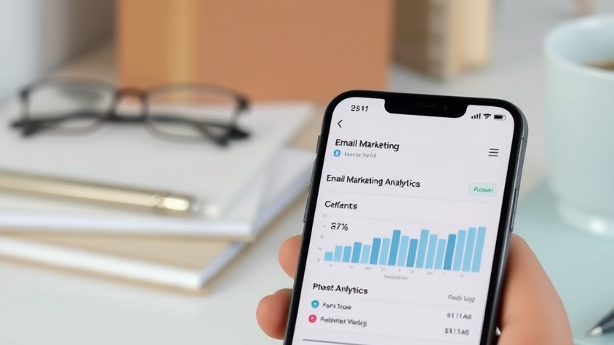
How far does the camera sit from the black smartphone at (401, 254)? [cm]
58.2 cm
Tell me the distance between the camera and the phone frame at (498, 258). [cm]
57.1 cm
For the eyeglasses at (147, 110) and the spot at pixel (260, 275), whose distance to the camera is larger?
the eyeglasses at (147, 110)
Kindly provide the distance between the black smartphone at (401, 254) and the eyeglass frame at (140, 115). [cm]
30.5 cm
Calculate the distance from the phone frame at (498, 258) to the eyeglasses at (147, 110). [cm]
33.8 cm
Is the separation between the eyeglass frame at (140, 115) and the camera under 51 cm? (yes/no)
no
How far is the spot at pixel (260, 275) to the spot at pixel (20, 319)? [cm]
11.5 cm
